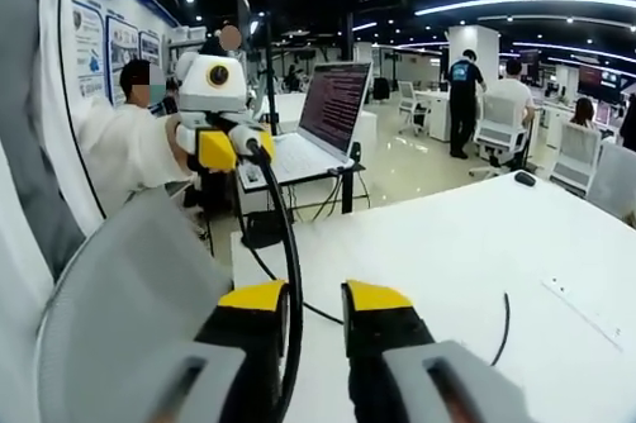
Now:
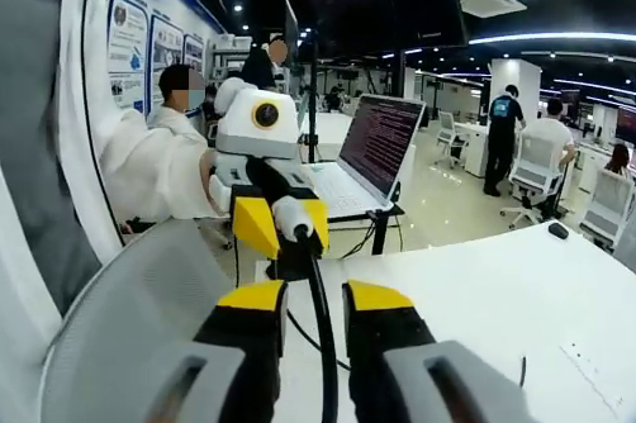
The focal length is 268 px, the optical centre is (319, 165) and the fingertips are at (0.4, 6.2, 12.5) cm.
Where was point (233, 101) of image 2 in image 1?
[190, 69]
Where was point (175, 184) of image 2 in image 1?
[145, 152]
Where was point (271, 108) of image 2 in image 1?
[222, 69]
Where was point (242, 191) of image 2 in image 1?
[204, 128]
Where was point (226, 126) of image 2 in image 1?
[185, 89]
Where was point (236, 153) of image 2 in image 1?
[196, 110]
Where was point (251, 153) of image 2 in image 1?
[209, 109]
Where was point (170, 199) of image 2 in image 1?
[142, 166]
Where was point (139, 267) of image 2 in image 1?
[121, 240]
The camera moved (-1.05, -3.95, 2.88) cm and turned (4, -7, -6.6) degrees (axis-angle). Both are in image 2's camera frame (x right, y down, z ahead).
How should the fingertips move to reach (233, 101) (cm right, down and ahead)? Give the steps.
In image 1: (190, 69)
Lens distortion: too large to triangulate
Depth ≈ 24.3 cm
Right of the camera ≈ -8.2 cm
Down from the camera ≈ -6.1 cm
Offset = (right, down, depth) - fingertips = (-8.2, -6.1, 24.3) - (0.4, 6.2, 12.5) = (-8.6, -12.3, 11.8) cm
Between the fingers? no
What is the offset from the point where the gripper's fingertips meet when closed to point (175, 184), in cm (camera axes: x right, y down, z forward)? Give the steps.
In image 1: (145, 152)
Lens distortion: too large to triangulate
Depth ≈ 30.2 cm
Right of the camera ≈ -18.1 cm
Down from the camera ≈ 2.4 cm
Offset = (right, down, depth) - fingertips = (-18.1, 2.4, 30.2) - (0.4, 6.2, 12.5) = (-18.5, -3.8, 17.7) cm
Between the fingers? no
